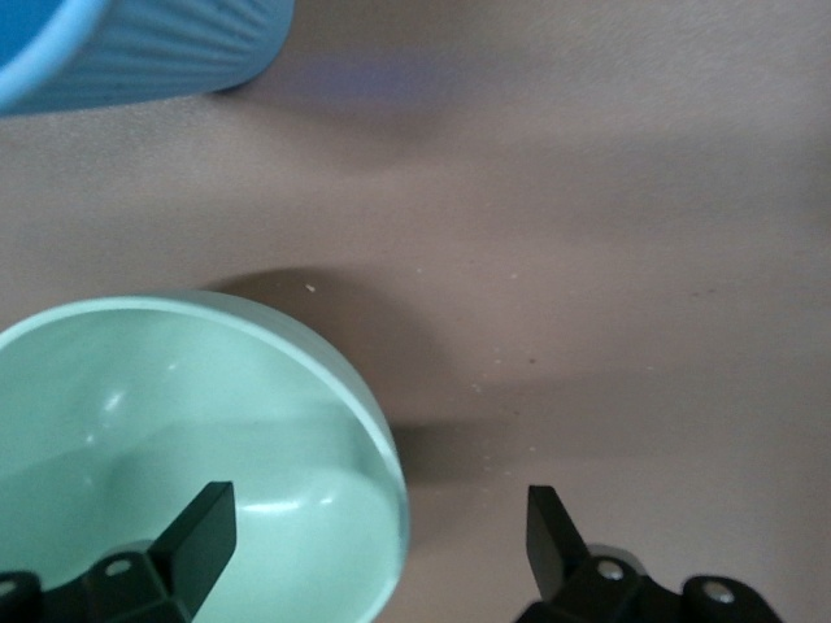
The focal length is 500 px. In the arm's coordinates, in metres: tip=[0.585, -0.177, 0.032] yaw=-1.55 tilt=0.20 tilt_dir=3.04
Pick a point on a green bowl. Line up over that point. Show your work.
Green bowl: pixel (139, 399)
Going straight down, the gripper lands at: (385, 495)
Gap right in the image: about -0.092 m
Gap up in the image: about 0.021 m
Image right, in the arm's axes = (cos(yaw), sin(yaw)) = (cos(-1.55), sin(-1.55)) = (0.021, -1.000)
Image up, in the arm's axes = (-sin(yaw), cos(yaw)) = (1.000, 0.021)
Move = gap right * image right + gap up * image up = -0.092 * (0.021, -1.000) + 0.021 * (1.000, 0.021) = (0.019, 0.092) m
New position = tip + move = (0.585, -0.177) + (0.019, 0.092) = (0.604, -0.085) m
Length of the move = sqrt(0.019^2 + 0.092^2) = 0.094 m
Lined up before moving (within 0.02 m)? 0.094 >= 0.02, so no
